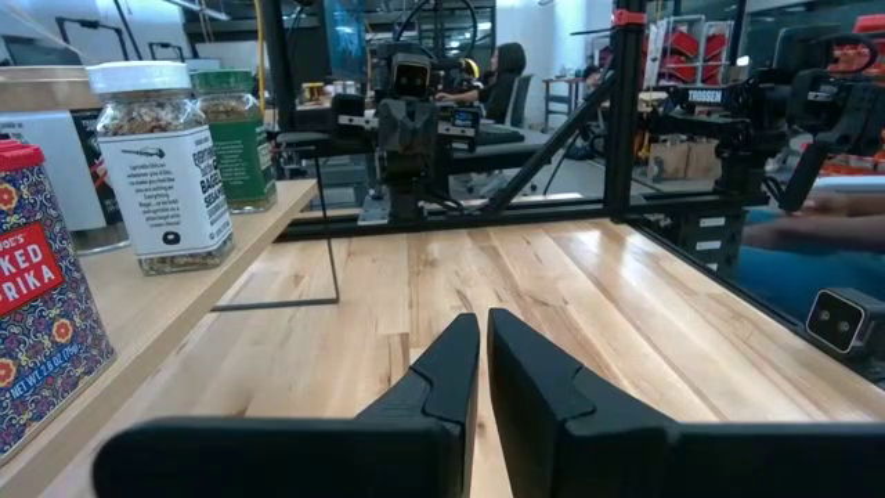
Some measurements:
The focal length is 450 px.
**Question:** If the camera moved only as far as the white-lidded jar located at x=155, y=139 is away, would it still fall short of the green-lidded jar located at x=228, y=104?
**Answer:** yes

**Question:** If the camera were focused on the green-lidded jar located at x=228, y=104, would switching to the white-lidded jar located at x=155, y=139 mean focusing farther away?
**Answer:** no

